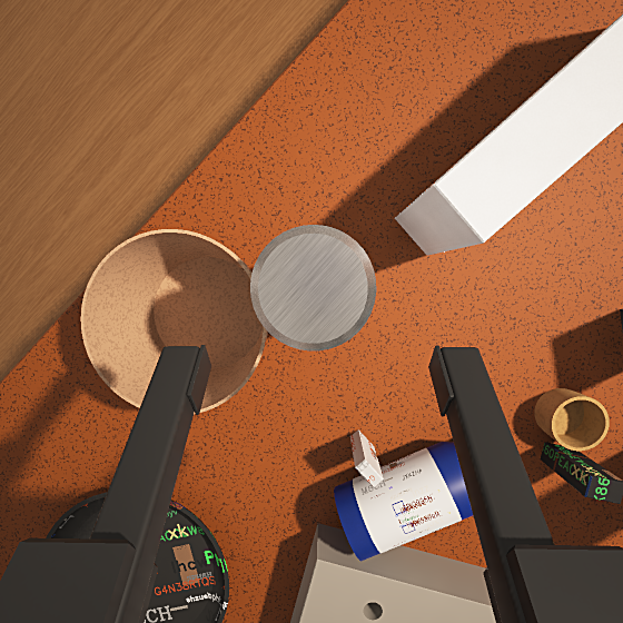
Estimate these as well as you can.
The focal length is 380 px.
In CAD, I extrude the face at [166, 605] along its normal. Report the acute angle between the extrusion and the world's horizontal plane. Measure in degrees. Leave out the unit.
90

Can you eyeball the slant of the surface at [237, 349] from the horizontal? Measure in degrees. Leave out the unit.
0

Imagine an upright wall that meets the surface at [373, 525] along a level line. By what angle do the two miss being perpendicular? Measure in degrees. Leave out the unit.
15

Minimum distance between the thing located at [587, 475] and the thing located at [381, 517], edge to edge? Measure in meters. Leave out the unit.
0.03

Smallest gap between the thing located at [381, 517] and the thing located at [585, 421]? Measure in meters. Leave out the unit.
0.03

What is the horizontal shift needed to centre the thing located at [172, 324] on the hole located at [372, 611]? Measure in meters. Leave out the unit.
0.24

